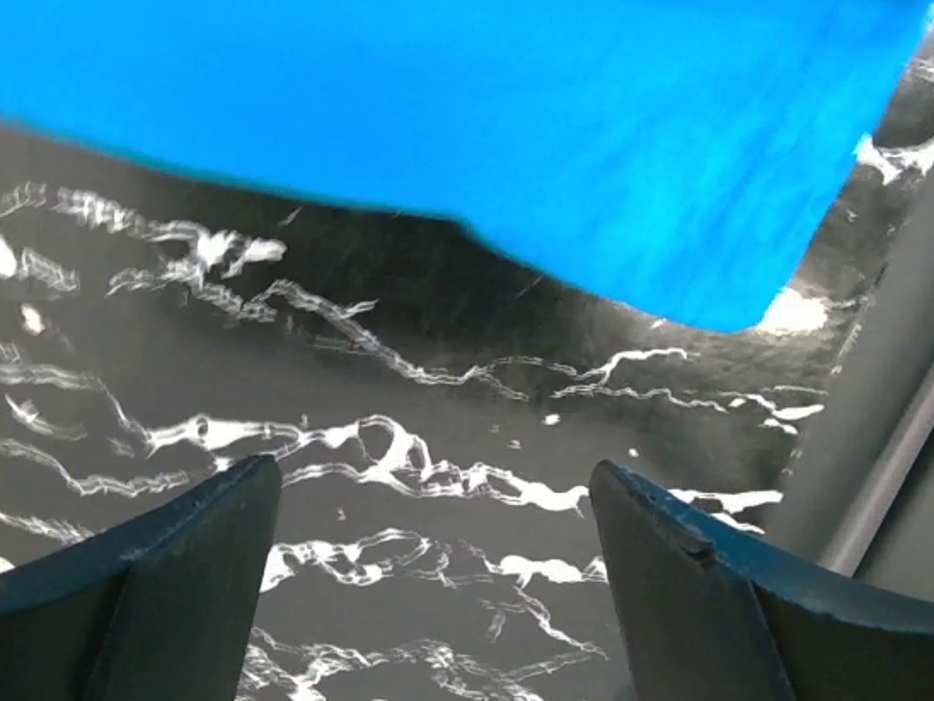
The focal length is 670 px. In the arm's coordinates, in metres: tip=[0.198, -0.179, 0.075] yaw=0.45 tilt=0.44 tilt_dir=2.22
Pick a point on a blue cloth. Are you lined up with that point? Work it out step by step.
Blue cloth: pixel (643, 135)
Spot straight below the gripper: (457, 359)
Gap right in the picture ≈ 0.048 m
Gap up in the picture ≈ 0.068 m
Picture right, in the arm's axes = (cos(yaw), sin(yaw)) = (cos(0.45), sin(0.45)) = (0.900, 0.435)
Picture up, in the arm's axes = (-sin(yaw), cos(yaw)) = (-0.435, 0.900)
Move = gap right × picture right + gap up × picture up = 0.048 × (0.900, 0.435) + 0.068 × (-0.435, 0.900) = (0.014, 0.082) m
New position = tip + move = (0.198, -0.179) + (0.014, 0.082) = (0.212, -0.097) m
Distance to move = √(0.014² + 0.082²) = 0.083 m
Lined up (within 0.02 m)? 0.083 ≥ 0.02, so no
